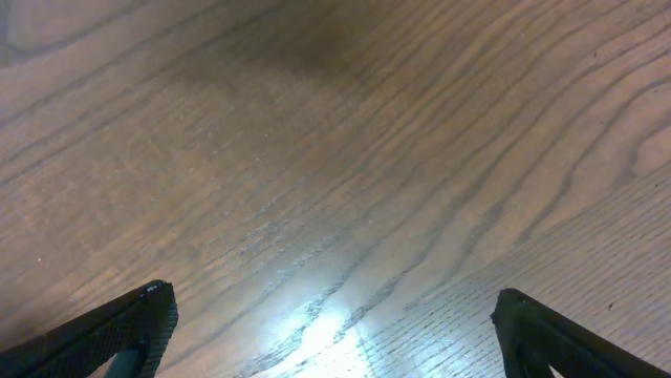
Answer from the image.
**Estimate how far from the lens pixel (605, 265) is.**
about 20.5 cm

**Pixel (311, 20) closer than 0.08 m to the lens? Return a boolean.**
false

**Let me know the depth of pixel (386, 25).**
about 19.0 cm

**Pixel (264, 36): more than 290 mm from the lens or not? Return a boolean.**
false

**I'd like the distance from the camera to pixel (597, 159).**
about 19.7 cm

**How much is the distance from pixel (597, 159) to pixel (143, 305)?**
about 23.6 cm

